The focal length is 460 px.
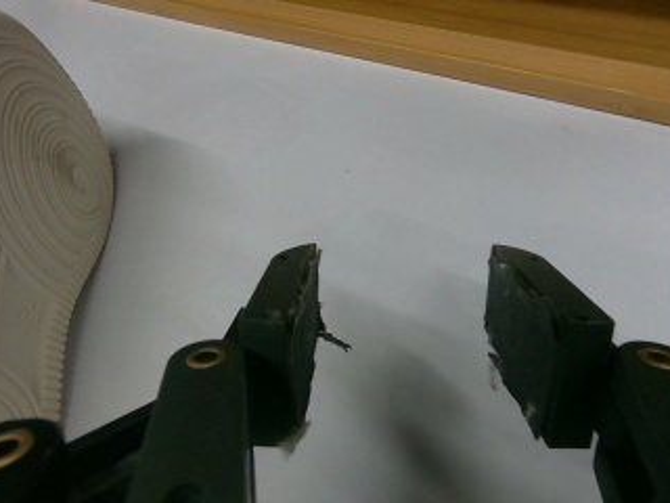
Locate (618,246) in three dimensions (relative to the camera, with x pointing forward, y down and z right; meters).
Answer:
(0.135, -0.002, 0.088)

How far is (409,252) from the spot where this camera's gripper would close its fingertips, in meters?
0.037

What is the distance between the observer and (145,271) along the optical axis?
16.2 centimetres

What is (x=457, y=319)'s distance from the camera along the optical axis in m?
0.131

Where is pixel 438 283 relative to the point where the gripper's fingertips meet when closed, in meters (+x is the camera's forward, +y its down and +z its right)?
(0.027, 0.004, 0.016)

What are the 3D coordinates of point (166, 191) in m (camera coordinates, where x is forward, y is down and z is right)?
(0.183, -0.024, -0.066)

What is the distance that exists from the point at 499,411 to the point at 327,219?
0.273 ft

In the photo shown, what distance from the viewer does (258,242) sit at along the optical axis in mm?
161

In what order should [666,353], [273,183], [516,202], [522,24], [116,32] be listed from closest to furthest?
1. [666,353]
2. [516,202]
3. [273,183]
4. [522,24]
5. [116,32]

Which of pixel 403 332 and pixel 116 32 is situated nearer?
pixel 403 332

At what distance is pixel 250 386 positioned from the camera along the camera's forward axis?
0.075 meters

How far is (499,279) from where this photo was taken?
88 mm

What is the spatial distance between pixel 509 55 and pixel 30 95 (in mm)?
172

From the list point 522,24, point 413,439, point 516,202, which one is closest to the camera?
point 413,439

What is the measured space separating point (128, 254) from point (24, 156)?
0.151 ft

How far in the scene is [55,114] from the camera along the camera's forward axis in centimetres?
15.3

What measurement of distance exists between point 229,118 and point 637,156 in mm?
163

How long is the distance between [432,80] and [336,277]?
10.4 cm

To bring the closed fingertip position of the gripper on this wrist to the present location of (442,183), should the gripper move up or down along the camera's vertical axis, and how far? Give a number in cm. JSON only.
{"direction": "up", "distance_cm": 3.1}

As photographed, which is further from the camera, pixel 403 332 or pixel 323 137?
pixel 323 137

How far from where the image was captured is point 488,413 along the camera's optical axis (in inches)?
4.55

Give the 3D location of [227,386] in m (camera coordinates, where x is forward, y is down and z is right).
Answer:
(0.064, 0.019, -0.015)

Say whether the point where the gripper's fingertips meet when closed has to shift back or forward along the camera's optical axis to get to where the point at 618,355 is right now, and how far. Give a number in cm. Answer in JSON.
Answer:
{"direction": "back", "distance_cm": 4.7}

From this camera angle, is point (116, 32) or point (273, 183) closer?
point (273, 183)

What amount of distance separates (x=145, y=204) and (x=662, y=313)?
0.179 m

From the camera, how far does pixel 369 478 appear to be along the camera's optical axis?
112 mm

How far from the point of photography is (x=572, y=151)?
0.522 feet
